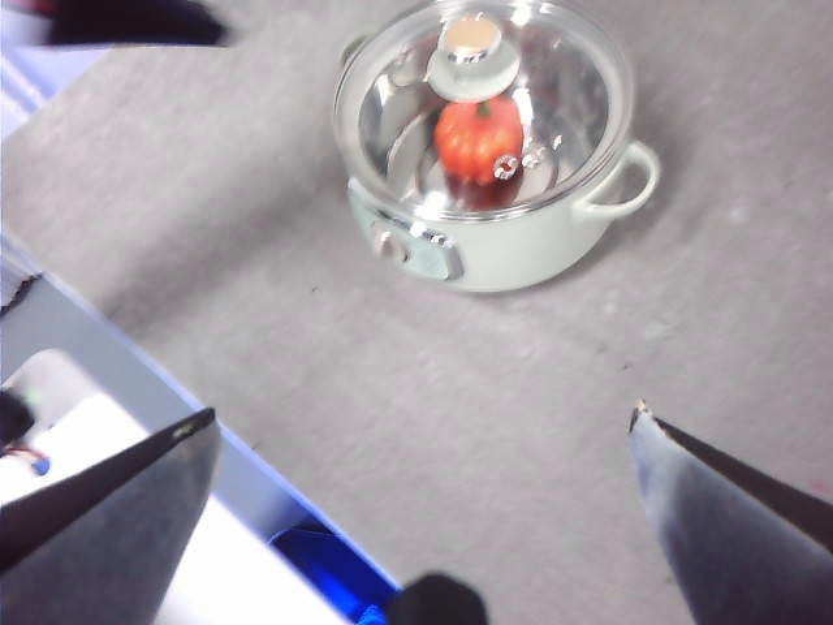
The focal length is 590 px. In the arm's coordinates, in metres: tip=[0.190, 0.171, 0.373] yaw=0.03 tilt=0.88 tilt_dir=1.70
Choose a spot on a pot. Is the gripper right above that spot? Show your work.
Pot: pixel (521, 246)
Going straight down, the gripper lands at: (477, 571)
Gap right in the image: about 0.045 m
Gap up in the image: about 0.224 m
Image right, in the arm's axes = (cos(yaw), sin(yaw)) = (cos(0.03), sin(0.03)) = (1.000, 0.030)
Image up, in the arm's axes = (-sin(yaw), cos(yaw)) = (-0.030, 1.000)
Move = gap right * image right + gap up * image up = 0.045 * (1.000, 0.030) + 0.224 * (-0.030, 1.000) = (0.038, 0.225) m
Goal = tip + move = (0.190, 0.171) + (0.038, 0.225) = (0.228, 0.396) m
Length of the move = sqrt(0.038^2 + 0.225^2) = 0.228 m
Lined up (within 0.02 m)? 0.228 >= 0.02, so no
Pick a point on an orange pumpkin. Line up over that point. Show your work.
Orange pumpkin: pixel (479, 142)
Going straight down, the gripper lands at: (477, 571)
Gap right in the image: about 0.016 m
Gap up in the image: about 0.321 m
Image right, in the arm's axes = (cos(yaw), sin(yaw)) = (cos(0.03), sin(0.03)) = (1.000, 0.030)
Image up, in the arm's axes = (-sin(yaw), cos(yaw)) = (-0.030, 1.000)
Move = gap right * image right + gap up * image up = 0.016 * (1.000, 0.030) + 0.321 * (-0.030, 1.000) = (0.006, 0.321) m
Goal = tip + move = (0.190, 0.171) + (0.006, 0.321) = (0.196, 0.492) m
Length of the move = sqrt(0.006^2 + 0.321^2) = 0.321 m
Lined up before the move (within 0.02 m)? 0.321 >= 0.02, so no
